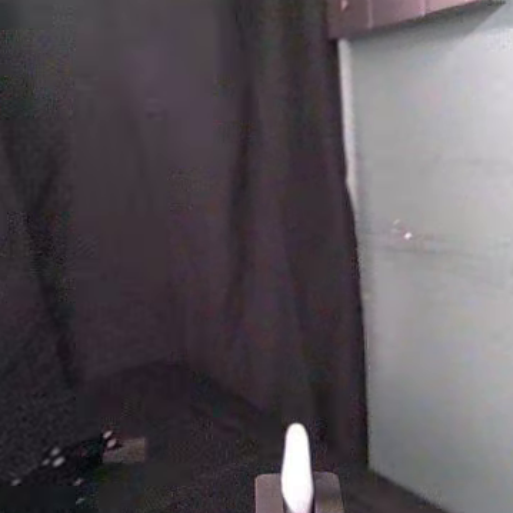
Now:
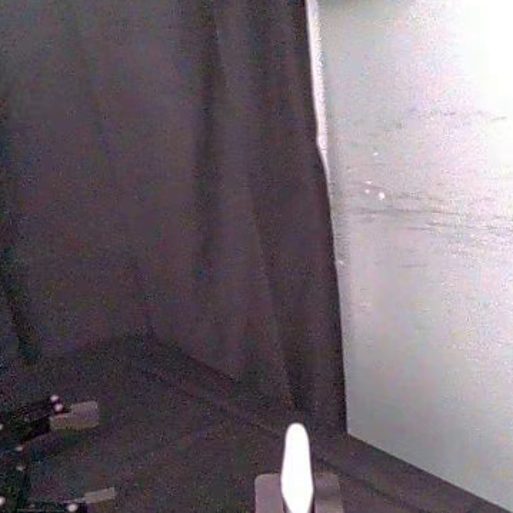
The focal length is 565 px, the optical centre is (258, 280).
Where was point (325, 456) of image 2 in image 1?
[349, 489]
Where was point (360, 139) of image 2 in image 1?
[389, 181]
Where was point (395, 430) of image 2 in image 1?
[416, 460]
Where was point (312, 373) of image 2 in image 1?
[336, 402]
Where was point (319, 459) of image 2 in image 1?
[345, 494]
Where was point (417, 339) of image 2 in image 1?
[440, 374]
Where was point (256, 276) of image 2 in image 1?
[285, 308]
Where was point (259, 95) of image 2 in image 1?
[292, 137]
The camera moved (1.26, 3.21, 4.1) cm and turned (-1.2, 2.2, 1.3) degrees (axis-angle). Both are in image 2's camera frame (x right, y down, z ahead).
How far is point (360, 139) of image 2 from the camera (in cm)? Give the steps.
Same point in image 1: (389, 181)
Lens distortion: small
Without the rotation = (389, 181) rotated by (1.2, -2.2, -1.3) degrees = (364, 167)
Parallax in y = 167 − 139 = 28 px
Pixels from centre = 167 − 280 = -113 px
Depth = (focal length × move down − pixels from centre × move ahead) / parallax = (565 × 3.21 − (-113) × 4.1) / 28 = (1813.65 − (-463.3)) / 28 = 2276.95 / 28 = 81.3 cm
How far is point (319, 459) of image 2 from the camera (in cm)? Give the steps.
Same point in image 1: (345, 494)
Lens distortion: small
Without the rotation = (345, 494) rotated by (1.2, -2.2, -1.3) degrees = (327, 478)
Parallax in y = 478 − 459 = 19 px
Pixels from centre = 478 − 280 = 198 px
Depth = (focal length × move down − pixels from centre × move ahead) / parallax = (565 × 3.21 − 198 × 4.1) / 19 = (1813.65 − 811.8) / 19 = 1001.85 / 19 = 52.7 cm
